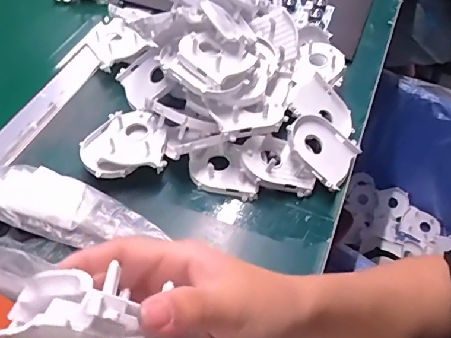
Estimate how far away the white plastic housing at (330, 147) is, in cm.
48.3
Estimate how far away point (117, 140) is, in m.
0.464
